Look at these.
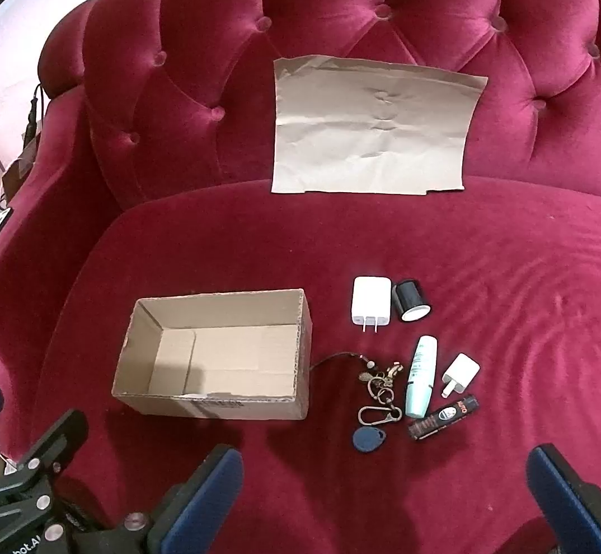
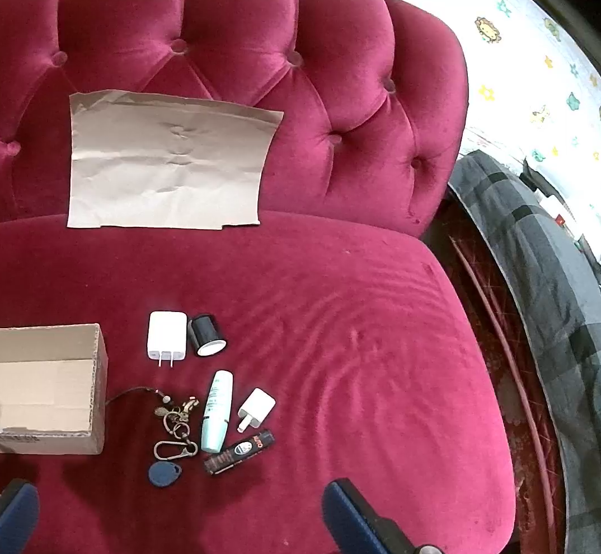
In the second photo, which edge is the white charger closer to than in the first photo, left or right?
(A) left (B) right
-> A
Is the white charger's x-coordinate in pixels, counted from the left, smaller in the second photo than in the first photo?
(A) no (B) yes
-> B
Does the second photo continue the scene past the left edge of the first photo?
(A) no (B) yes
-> A
